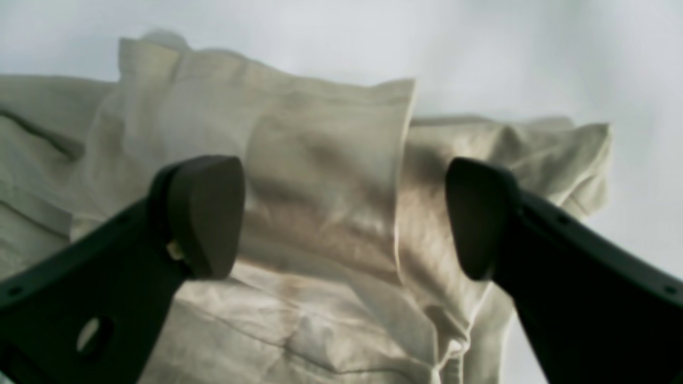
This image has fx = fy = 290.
How far from the camera would you say the folded sleeve located at [320, 159] is? Answer in inches. A rough figure will do. 5 in
How far from the camera would you say the spot at pixel [501, 316] is? Answer in inches. A rough figure will do. 6 in
How far from the camera would you say the spot at pixel [606, 129] is? Answer in inches. A rough figure will do. 4 in
How far from the camera would you say the spot at pixel [259, 235] is? Answer in inches. A rough figure will do. 6 in
